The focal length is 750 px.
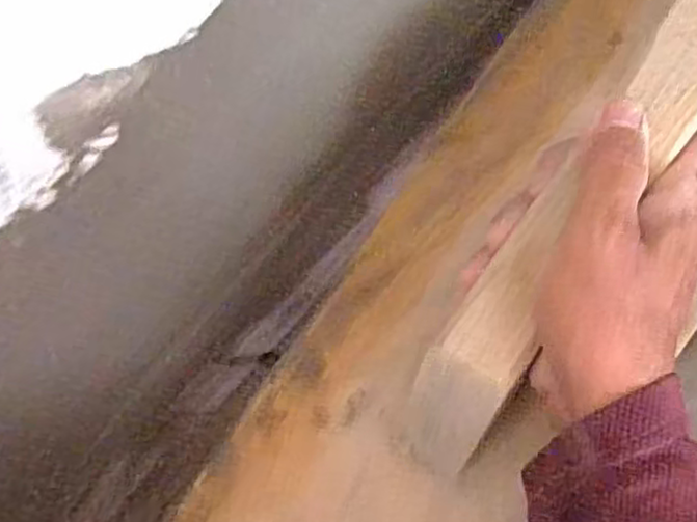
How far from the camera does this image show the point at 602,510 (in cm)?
25.7

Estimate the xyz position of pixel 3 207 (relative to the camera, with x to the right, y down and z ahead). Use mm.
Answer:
(-97, -15, 255)

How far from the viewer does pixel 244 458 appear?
36.9 centimetres

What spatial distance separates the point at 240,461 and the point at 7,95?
201 millimetres

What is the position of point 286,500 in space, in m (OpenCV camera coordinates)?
(-0.026, 0.110, 0.357)

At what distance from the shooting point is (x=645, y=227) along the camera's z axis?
0.252m

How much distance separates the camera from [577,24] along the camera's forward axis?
1.142ft

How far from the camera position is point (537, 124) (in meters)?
0.348

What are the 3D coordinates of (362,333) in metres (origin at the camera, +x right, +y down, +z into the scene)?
(0.009, 0.034, 0.358)

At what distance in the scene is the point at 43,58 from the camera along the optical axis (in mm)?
228

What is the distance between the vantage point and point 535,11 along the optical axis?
35.4 cm

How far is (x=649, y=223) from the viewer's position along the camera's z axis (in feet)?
0.827

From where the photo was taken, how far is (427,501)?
0.332 m
